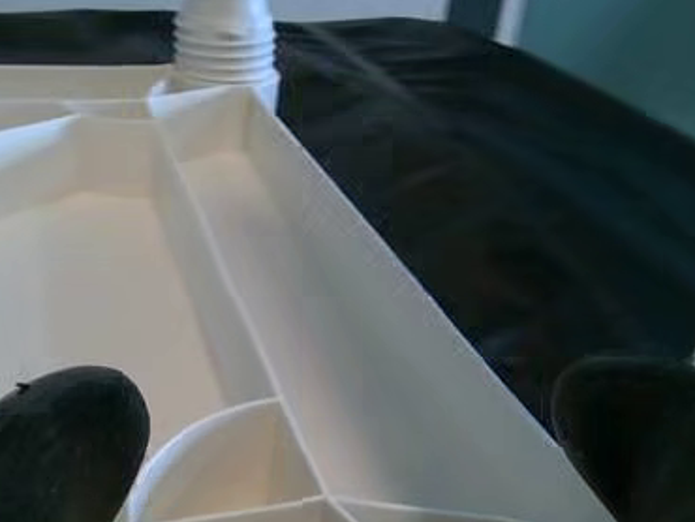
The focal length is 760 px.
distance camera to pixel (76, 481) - 0.078 meters
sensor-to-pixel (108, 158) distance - 0.297 meters
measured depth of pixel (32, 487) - 0.067 meters
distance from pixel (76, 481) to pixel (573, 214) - 0.339 meters
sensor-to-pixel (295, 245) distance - 0.283 meters
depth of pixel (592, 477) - 0.095 meters
